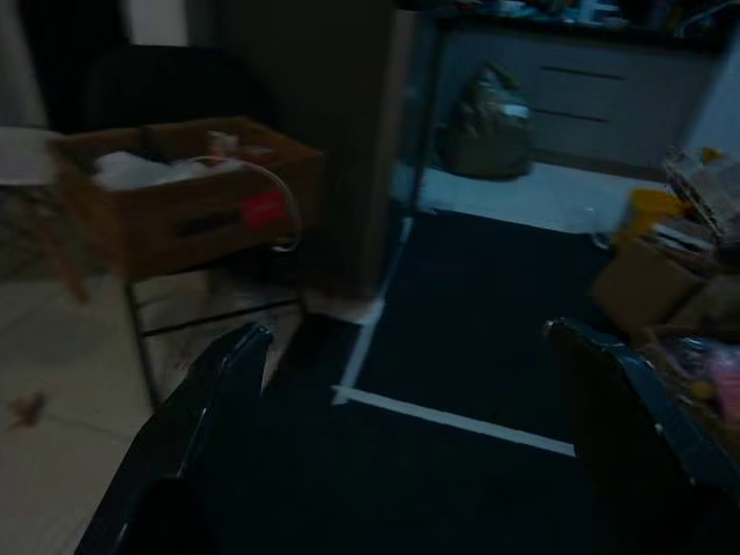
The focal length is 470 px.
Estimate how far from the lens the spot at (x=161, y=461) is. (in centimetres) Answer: Roughly 6.6 centimetres
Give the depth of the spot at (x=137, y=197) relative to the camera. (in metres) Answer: Roughly 0.783 metres
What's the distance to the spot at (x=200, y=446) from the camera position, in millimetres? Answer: Roughly 70 millimetres
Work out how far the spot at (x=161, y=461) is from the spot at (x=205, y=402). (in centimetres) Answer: Roughly 1.2 centimetres
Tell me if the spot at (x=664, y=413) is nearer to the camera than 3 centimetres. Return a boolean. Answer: False
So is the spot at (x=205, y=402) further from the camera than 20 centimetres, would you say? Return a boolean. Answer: False
